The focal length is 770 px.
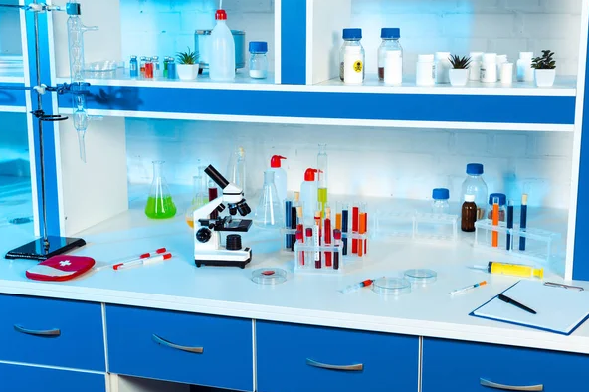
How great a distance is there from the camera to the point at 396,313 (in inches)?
65.1

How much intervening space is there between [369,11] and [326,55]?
0.41m

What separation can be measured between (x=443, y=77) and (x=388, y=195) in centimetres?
60

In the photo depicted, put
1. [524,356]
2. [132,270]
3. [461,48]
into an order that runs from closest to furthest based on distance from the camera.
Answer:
[524,356] < [132,270] < [461,48]

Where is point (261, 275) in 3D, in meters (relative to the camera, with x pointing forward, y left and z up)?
(1.88, 0.08, -0.19)

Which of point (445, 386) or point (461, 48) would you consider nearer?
point (445, 386)

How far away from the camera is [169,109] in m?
2.11

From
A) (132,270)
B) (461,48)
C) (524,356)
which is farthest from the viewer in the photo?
(461,48)

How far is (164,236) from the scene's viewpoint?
7.37 ft

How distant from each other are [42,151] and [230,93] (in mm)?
550

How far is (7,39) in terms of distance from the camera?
8.22 ft

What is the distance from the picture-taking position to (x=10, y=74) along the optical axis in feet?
7.54

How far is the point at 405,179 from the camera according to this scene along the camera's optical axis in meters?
2.54

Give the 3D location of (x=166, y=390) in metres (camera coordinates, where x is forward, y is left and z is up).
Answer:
(2.16, 0.36, -0.55)

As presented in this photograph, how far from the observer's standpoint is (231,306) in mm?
1737

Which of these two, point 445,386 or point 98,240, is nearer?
point 445,386

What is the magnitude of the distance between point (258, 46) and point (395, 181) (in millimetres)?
713

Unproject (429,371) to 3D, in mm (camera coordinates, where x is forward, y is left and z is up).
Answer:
(1651, -290, -378)

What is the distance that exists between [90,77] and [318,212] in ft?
2.60

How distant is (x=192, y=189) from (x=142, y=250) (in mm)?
643

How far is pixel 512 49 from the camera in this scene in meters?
2.34

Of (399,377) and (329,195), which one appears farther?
(329,195)

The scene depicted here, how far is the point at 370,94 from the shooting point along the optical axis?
1952mm
